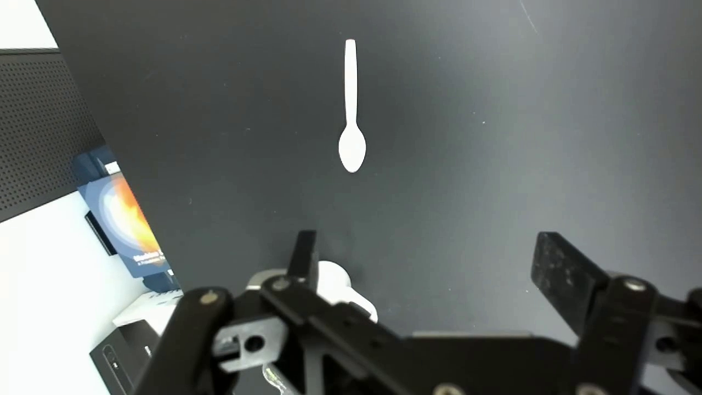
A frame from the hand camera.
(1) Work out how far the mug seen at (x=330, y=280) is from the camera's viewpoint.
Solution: 51.5 centimeters
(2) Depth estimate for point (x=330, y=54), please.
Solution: 45.0 centimeters
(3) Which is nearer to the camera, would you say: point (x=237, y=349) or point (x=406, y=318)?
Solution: Point (x=237, y=349)
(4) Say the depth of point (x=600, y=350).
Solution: 8.3 centimeters
